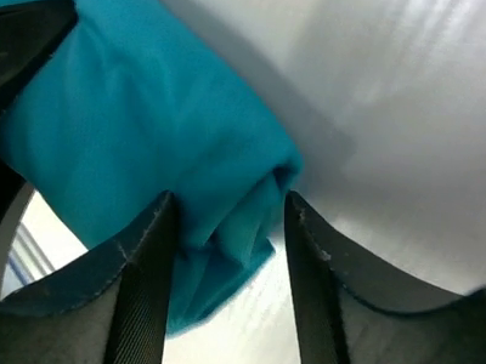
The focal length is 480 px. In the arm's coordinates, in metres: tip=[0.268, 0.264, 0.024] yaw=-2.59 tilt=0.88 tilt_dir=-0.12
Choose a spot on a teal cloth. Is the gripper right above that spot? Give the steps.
Teal cloth: at (135, 113)
Spot straight below the gripper: (228, 202)
Error right in the picture ≈ -0.032 m
Error up in the picture ≈ 0.024 m
Picture right, in the arm's axes = (cos(yaw), sin(yaw)) = (cos(-2.59), sin(-2.59)) = (-0.852, -0.524)
Picture up, in the arm's axes = (-sin(yaw), cos(yaw)) = (0.524, -0.852)
Move = error right · picture right + error up · picture up = -0.032 · (-0.852, -0.524) + 0.024 · (0.524, -0.852) = (0.040, -0.004) m
New position = tip + move = (0.268, 0.264) + (0.040, -0.004) = (0.308, 0.260) m
Distance to move = √(0.040² + (-0.004)²) = 0.040 m
Lined up (within 0.02 m)? 0.040 ≥ 0.02, so no
